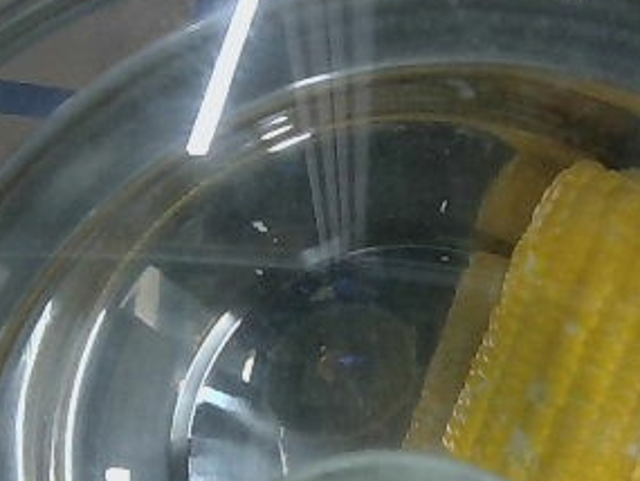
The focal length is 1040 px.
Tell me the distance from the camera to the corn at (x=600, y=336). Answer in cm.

23

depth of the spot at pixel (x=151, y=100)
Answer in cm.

21

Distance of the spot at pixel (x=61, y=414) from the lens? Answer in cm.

24

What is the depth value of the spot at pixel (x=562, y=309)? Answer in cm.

23

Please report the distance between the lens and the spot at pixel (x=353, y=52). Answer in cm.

22

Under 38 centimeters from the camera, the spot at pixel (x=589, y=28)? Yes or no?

Yes

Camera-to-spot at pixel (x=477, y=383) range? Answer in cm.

24

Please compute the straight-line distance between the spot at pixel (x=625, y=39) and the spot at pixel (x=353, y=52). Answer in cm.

5

